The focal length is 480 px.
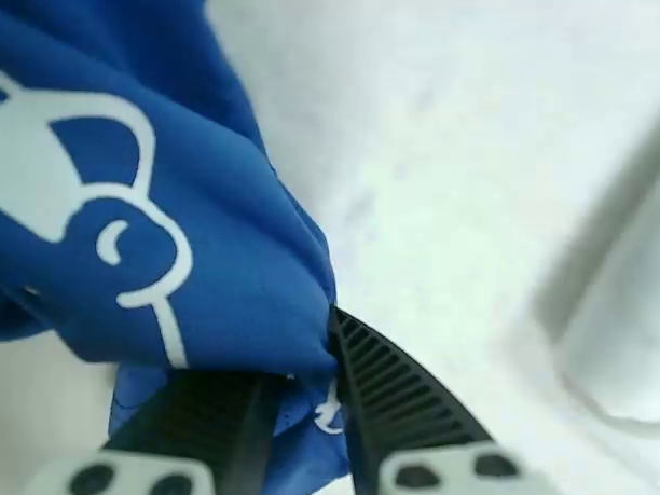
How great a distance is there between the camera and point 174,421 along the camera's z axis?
0.293ft

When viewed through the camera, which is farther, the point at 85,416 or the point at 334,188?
the point at 85,416

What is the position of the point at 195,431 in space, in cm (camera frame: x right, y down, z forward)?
(-2.4, 3.3, 8.7)

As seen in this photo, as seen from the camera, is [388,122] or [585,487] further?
[585,487]

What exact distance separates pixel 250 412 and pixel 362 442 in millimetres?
23

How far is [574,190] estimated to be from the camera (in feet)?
0.456

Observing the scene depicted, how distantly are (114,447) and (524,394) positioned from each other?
13.9cm

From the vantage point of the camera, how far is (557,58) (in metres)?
0.124

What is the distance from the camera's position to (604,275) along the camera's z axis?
13.7 centimetres

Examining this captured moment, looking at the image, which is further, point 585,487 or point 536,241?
point 585,487

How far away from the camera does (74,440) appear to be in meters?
0.188

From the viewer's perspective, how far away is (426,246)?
0.149 metres

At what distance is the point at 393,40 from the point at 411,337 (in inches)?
3.64

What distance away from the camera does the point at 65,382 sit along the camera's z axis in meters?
0.177

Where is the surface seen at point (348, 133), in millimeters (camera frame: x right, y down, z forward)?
(5, -32, 135)

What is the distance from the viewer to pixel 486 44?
12.4cm

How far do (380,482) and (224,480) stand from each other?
0.024 meters
